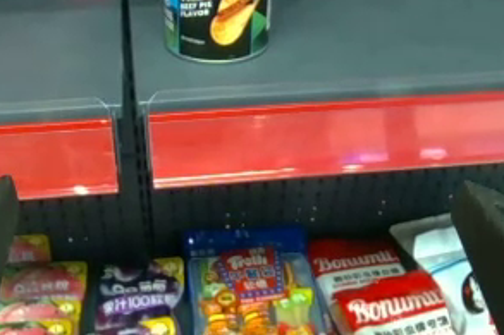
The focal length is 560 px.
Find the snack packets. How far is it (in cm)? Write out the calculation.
Pixel: (248, 318)
Endpoints: (193, 316), (318, 309)
Apparent size = sqrt((318 - 193)**2 + (316 - 309)**2) = 125 px
Real size ~ 15.1 cm
Depth = focal length * real size / apparent size = 560 * 15.1 / 125 = 67.6 cm
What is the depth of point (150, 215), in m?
0.733
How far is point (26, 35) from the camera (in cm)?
36.4
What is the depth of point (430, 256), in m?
0.698
